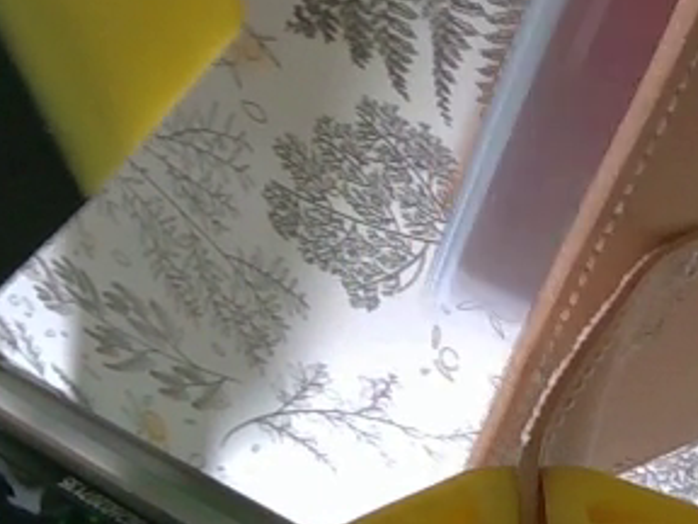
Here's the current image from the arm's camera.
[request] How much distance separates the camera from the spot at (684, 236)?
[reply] 11.4 cm.
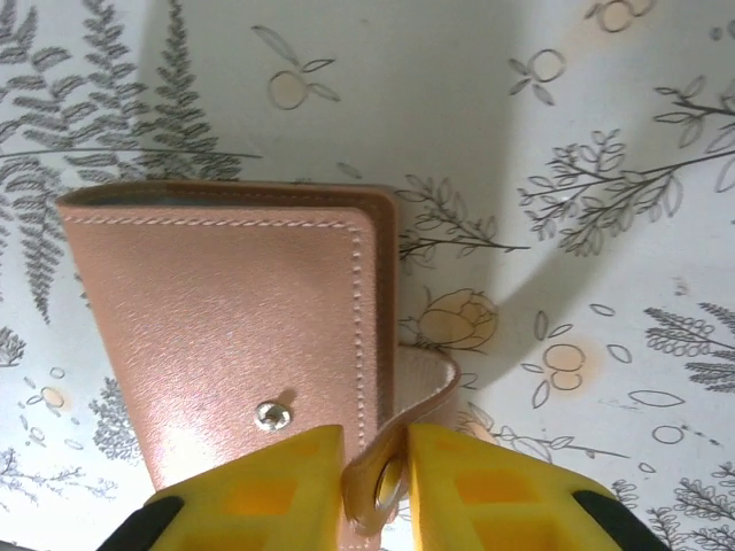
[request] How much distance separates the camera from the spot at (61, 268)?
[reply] 13.3 cm.
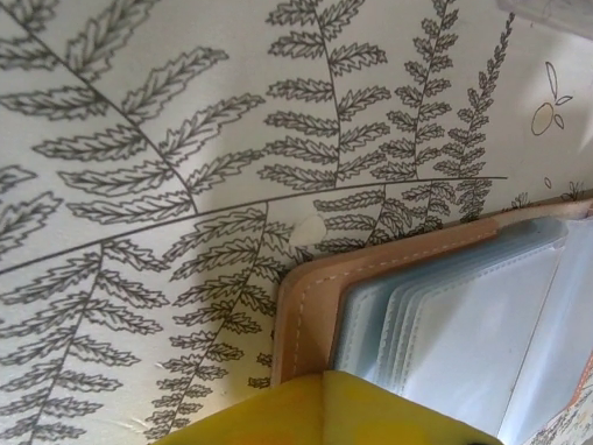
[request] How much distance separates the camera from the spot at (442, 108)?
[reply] 8.5 cm.
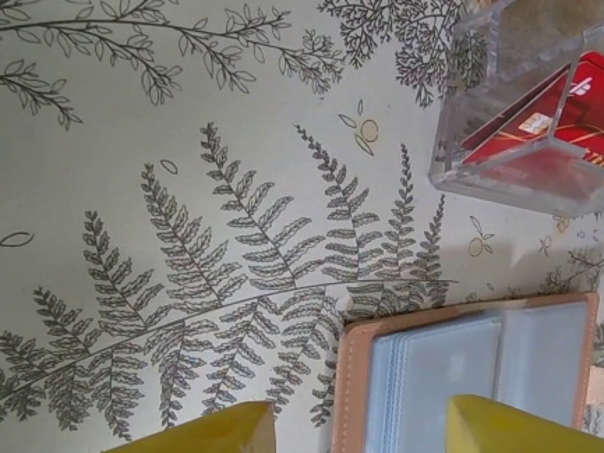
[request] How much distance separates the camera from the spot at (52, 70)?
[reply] 12.8 cm.
